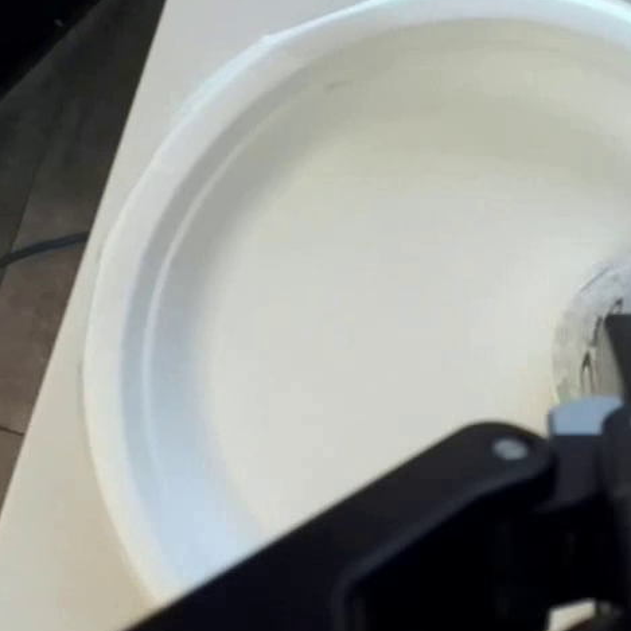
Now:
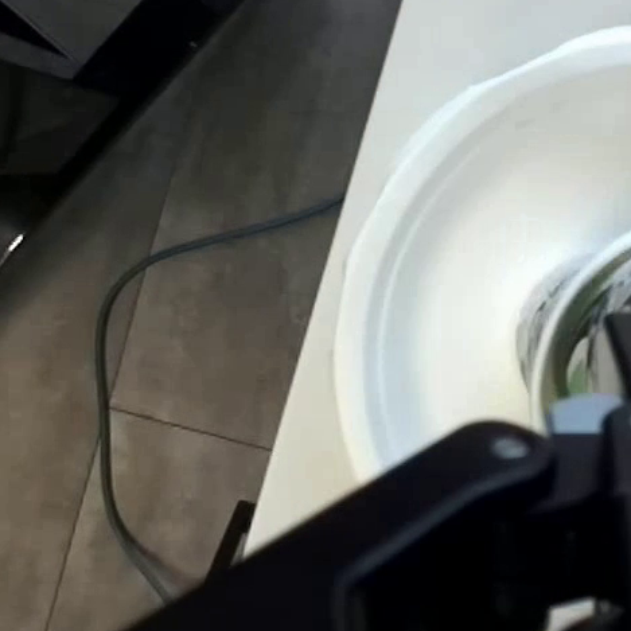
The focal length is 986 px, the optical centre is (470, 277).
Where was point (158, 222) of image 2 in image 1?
[21, 217]
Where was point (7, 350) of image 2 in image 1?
out of view
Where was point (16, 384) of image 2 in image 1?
out of view
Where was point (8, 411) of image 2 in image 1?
out of view
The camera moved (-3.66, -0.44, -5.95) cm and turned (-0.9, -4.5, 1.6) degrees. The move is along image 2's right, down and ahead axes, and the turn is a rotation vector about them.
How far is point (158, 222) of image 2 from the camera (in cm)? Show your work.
In image 1: (21, 217)
Lens distortion: small
Without the rotation = (21, 217) rotated by (0.9, 4.5, -1.6) degrees = (109, 215)
Parallax in x = 109 - 158 = -49 px
Pixels from centre = 109 - 470 = -361 px
Depth = (focal length * move right - pixels from centre * move ahead) / parallax = (986 * (-3.66) - (-361) * (-5.95)) / (-49) = (-3608.76 - 2147.95) / (-49) = -5756.71 / (-49) = 117.5 cm
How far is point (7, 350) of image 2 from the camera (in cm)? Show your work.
In image 1: out of view, so can't triangulate
Depth ≈ 117.6 cm
